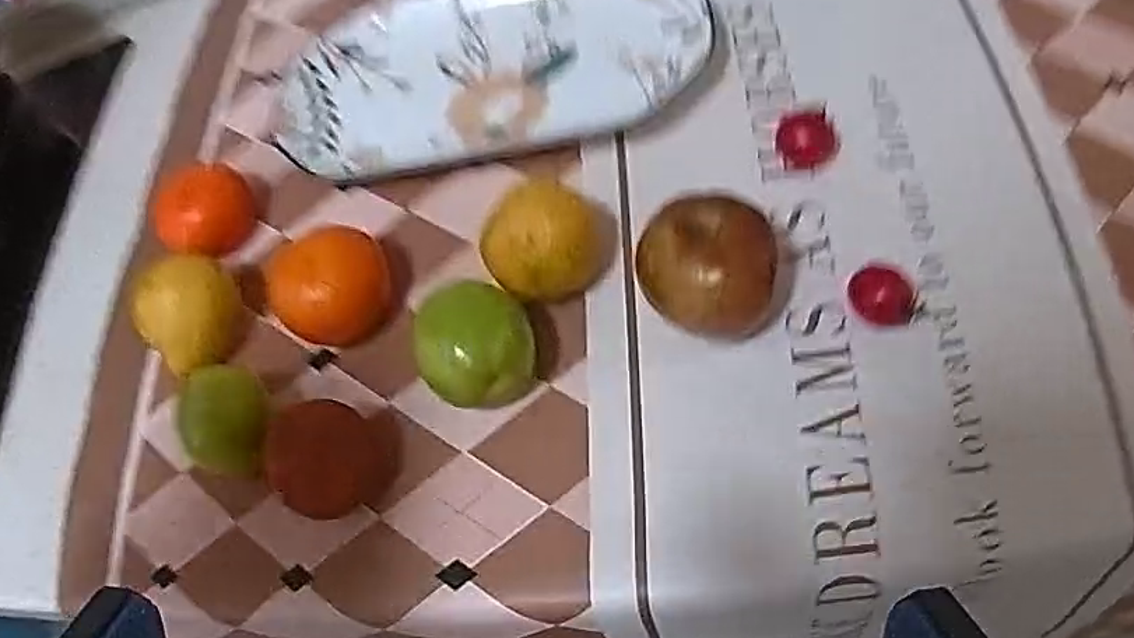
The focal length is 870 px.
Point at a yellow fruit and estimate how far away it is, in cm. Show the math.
Pixel: (540, 239)
Edges: (500, 200), (586, 286)
Size in the image = √((586 - 500)² + (286 - 200)²) = 122 px
Physical size ≈ 5.7 cm
Depth = focal length × physical size / size in the image = 870 × 5.7 / 122 = 40.6 cm
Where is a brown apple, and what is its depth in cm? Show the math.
Pixel: (704, 252)
Edges: (634, 256), (777, 272)
Size in the image = √((777 - 634)² + (272 - 256)²) = 144 px
Physical size ≈ 6.2 cm
Depth = focal length × physical size / size in the image = 870 × 6.2 / 144 = 37.5 cm
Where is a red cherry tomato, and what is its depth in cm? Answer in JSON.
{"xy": [881, 297], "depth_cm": 35.7}
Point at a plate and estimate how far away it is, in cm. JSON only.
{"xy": [555, 51], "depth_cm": 49.6}
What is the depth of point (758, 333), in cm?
38.2
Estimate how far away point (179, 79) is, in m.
0.616
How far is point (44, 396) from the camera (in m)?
0.498
